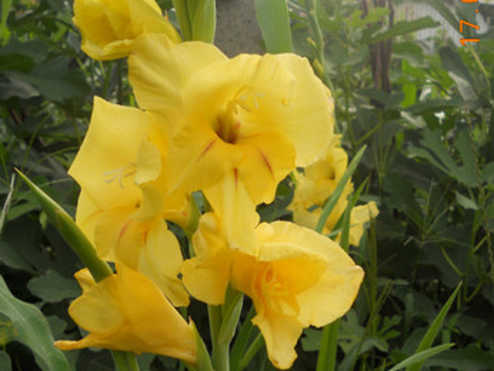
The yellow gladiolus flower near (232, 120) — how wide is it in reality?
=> 11.2 cm.
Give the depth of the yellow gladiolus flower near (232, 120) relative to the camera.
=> 58.4 cm.
